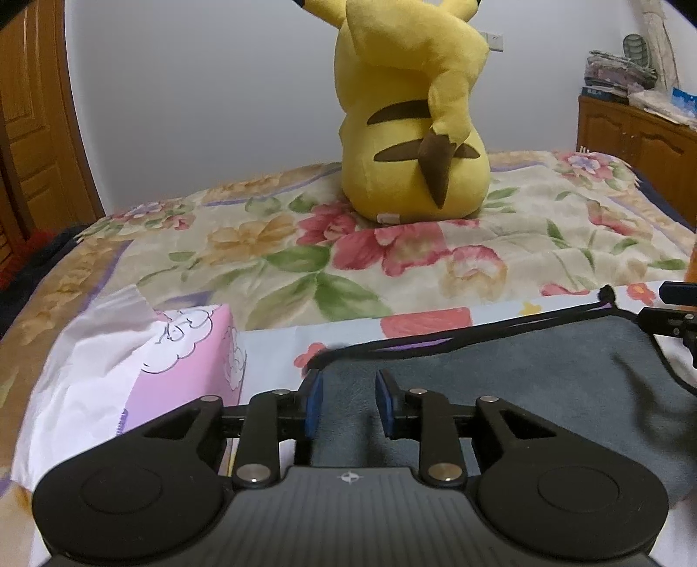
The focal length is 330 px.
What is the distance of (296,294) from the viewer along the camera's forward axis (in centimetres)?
34.5

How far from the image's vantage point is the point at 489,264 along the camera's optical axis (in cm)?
35.7

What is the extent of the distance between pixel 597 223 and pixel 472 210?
0.252 meters

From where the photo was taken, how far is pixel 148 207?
2.006 ft

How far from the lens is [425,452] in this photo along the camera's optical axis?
0.222ft

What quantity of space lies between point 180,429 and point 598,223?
0.627 metres

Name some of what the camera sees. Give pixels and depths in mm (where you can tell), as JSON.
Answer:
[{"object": "flowered bedspread", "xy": [261, 244], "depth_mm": 453}, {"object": "big yellow plush toy", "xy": [409, 117], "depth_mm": 377}, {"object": "wooden cabinet", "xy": [641, 135]}, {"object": "pink tissue box", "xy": [183, 353], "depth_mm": 168}, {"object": "dark grey towel", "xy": [514, 374], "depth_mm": 198}]

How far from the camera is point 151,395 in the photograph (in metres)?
0.141

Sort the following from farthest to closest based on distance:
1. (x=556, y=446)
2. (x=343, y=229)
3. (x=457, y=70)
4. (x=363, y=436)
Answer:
1. (x=343, y=229)
2. (x=457, y=70)
3. (x=363, y=436)
4. (x=556, y=446)

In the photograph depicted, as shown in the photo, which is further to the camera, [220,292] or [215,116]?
[215,116]

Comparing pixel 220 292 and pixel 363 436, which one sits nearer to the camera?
pixel 363 436

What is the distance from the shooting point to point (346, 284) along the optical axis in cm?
35.1

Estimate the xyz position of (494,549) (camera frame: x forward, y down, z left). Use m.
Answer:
(0.037, 0.040, -0.023)

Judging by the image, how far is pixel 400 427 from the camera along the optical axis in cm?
9.9

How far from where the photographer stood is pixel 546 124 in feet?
4.206

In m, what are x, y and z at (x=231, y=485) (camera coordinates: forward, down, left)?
(0.057, 0.039, 0.025)

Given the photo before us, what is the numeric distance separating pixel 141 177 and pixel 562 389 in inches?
68.16

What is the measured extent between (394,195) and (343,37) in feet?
0.798
